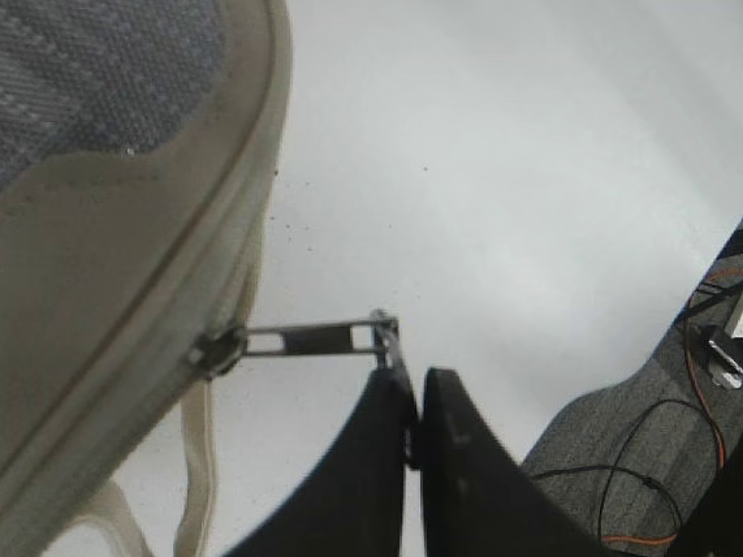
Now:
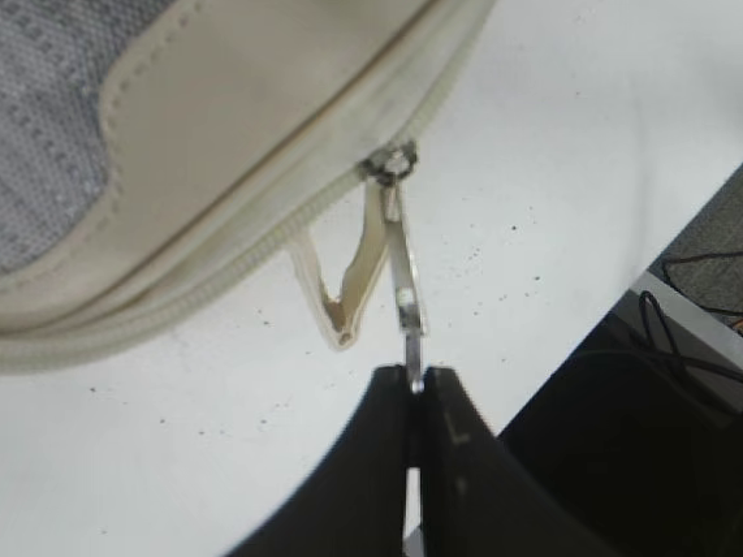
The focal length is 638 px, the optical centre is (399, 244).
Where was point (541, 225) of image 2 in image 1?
hidden
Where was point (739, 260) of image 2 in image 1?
[582, 476]
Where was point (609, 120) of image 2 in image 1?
hidden
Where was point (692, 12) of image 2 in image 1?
[482, 301]
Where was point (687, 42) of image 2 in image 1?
[479, 326]
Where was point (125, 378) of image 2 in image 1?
out of view
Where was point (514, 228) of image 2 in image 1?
hidden
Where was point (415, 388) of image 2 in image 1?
on the gripper
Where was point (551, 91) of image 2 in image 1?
[356, 374]
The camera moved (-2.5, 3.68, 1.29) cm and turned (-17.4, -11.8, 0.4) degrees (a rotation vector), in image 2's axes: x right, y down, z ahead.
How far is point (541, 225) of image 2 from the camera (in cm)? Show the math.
Match in image 1: hidden, so can't triangulate
Depth by eye: about 29.3 cm
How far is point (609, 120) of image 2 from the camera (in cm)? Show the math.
Match in image 1: hidden, so can't triangulate
Depth by eye: about 29.3 cm
